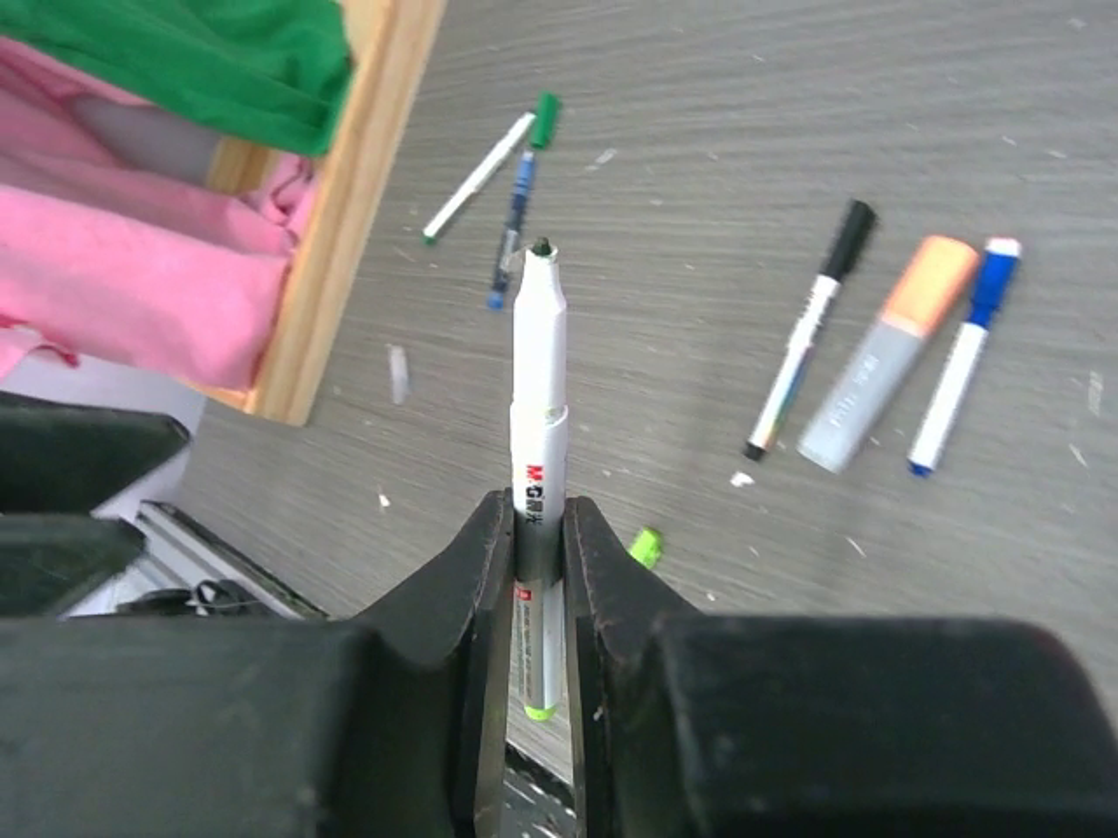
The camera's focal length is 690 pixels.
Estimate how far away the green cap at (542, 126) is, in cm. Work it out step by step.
Real size ≈ 4.3 cm
Opposite edges: (537, 149), (551, 93)
Size in the image = √((551 - 537)² + (149 - 93)²) = 58 px
Depth = focal length · real size / size in the image = 690 · 4.3 / 58 = 51.2 cm
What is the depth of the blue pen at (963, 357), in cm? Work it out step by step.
Real size ≈ 11.1 cm
Opposite edges: (920, 476), (1008, 239)
Size in the image = √((1008 - 920)² + (476 - 239)²) = 253 px
Depth = focal length · real size / size in the image = 690 · 11.1 / 253 = 30.3 cm
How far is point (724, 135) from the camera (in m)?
0.410
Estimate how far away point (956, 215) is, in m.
0.324
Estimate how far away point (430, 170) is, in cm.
57.1
